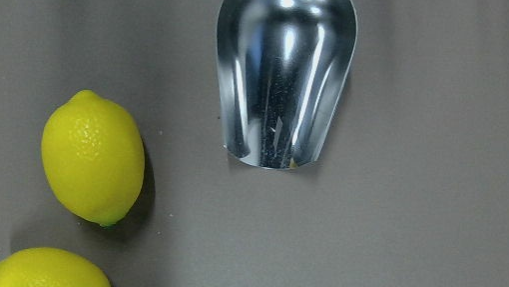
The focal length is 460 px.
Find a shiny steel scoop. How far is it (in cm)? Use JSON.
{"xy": [285, 28], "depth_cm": 32.3}
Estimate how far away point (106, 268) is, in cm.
36.1
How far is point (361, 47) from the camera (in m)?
0.361
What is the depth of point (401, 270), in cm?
36.8
